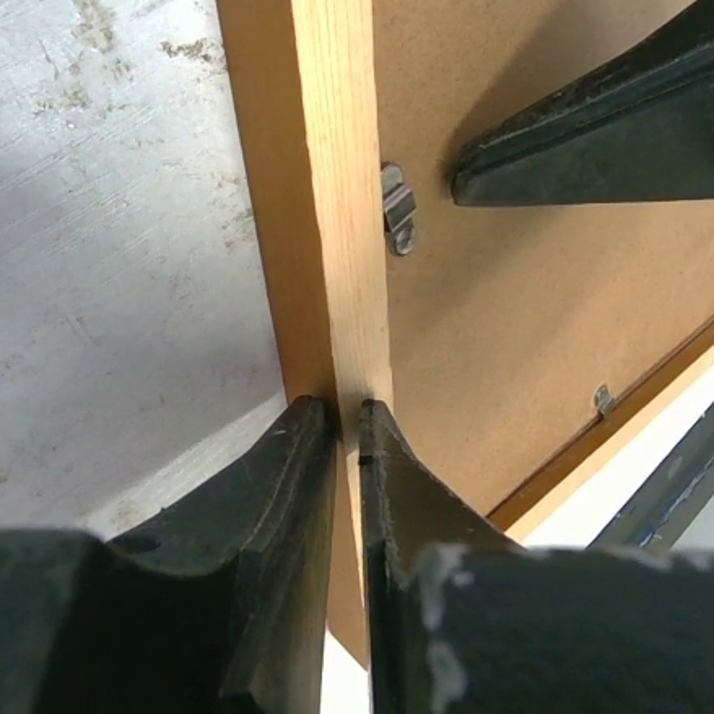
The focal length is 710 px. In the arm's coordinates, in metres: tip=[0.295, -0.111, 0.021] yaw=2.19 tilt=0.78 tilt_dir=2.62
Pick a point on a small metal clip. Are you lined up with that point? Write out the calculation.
Small metal clip: pixel (397, 194)
Going straight down, the gripper lands at: (297, 378)
Gap right in the image ≈ 0.021 m
Gap up in the image ≈ 0.042 m
Image right, in the arm's axes = (cos(yaw), sin(yaw)) = (cos(2.19), sin(2.19)) = (-0.580, 0.814)
Image up, in the arm's axes = (-sin(yaw), cos(yaw)) = (-0.814, -0.580)
Move = gap right × image right + gap up × image up = 0.021 × (-0.580, 0.814) + 0.042 × (-0.814, -0.580) = (-0.046, -0.007) m
Goal = tip + move = (0.295, -0.111) + (-0.046, -0.007) = (0.249, -0.118) m
Distance to move = √((-0.046)² + (-0.007)²) = 0.047 m
Lined up (within 0.02 m)? 0.047 ≥ 0.02, so no
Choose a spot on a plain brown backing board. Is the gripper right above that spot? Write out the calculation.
Plain brown backing board: pixel (550, 298)
Going straight down, the gripper lands at: (297, 378)
Gap right in the image ≈ 0.085 m
Gap up in the image ≈ -0.009 m (measured parallel to the ground, though from here the point appears above the landing spot)
Image right, in the arm's axes = (cos(yaw), sin(yaw)) = (cos(2.19), sin(2.19)) = (-0.580, 0.814)
Image up, in the arm's axes = (-sin(yaw), cos(yaw)) = (-0.814, -0.580)
Move = gap right × image right + gap up × image up = 0.085 × (-0.580, 0.814) + (-0.009) × (-0.814, -0.580) = (-0.042, 0.074) m
Goal = tip + move = (0.295, -0.111) + (-0.042, 0.074) = (0.253, -0.037) m
Distance to move = √((-0.042)² + 0.074²) = 0.085 m
Lined up (within 0.02 m)? 0.085 ≥ 0.02, so no
